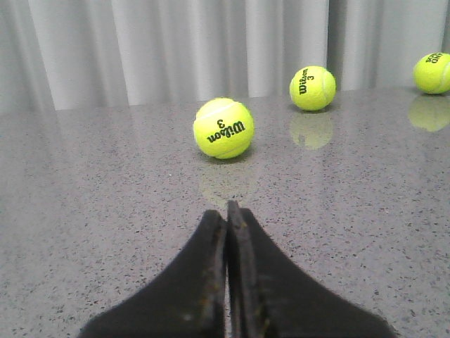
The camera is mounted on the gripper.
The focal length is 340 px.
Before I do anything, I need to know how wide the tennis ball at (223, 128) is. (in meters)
0.064
